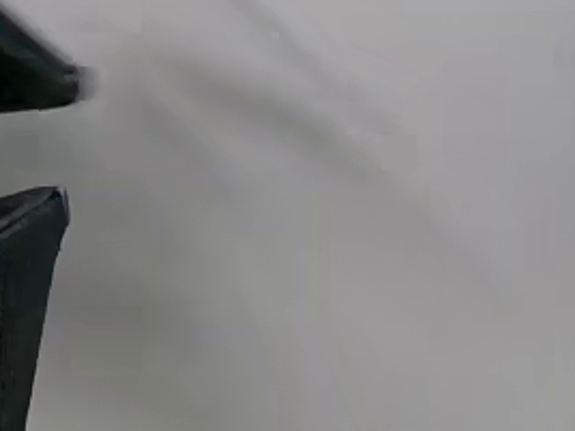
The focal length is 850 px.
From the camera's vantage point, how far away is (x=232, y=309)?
19.2 cm

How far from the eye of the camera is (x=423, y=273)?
0.645ft

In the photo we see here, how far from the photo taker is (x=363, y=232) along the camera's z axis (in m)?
0.207

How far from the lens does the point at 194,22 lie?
0.926 ft

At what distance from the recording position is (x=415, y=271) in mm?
197

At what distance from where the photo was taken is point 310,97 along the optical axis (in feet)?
0.816

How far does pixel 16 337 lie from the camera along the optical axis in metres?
0.085

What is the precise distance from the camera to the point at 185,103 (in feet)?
0.818

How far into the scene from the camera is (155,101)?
0.251 meters
